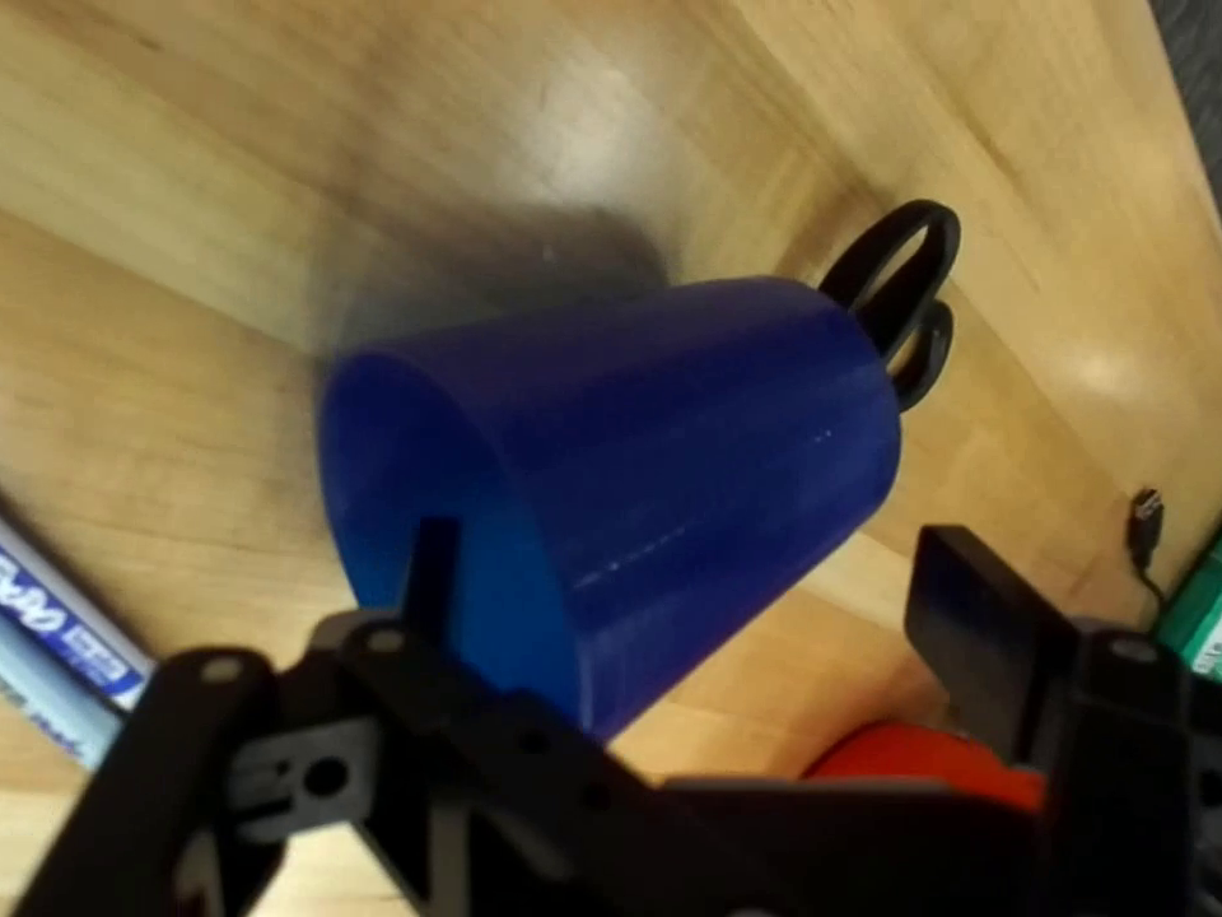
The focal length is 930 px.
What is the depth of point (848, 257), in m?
0.237
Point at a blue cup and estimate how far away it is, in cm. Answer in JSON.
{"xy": [700, 434], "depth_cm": 15.3}
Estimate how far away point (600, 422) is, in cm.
14.4
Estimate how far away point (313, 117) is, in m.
0.158
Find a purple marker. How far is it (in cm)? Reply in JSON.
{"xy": [27, 591], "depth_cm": 15.8}
